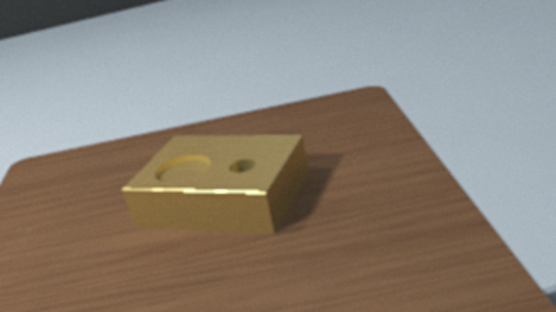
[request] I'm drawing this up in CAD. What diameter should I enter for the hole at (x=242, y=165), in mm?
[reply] approx. 18 millimetres
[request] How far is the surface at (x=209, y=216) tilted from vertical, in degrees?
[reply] approx. 0°
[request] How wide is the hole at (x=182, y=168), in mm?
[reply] approx. 37 millimetres
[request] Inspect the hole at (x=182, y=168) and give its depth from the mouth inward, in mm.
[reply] approx. 4 millimetres
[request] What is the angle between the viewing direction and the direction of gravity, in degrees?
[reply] approx. 63°
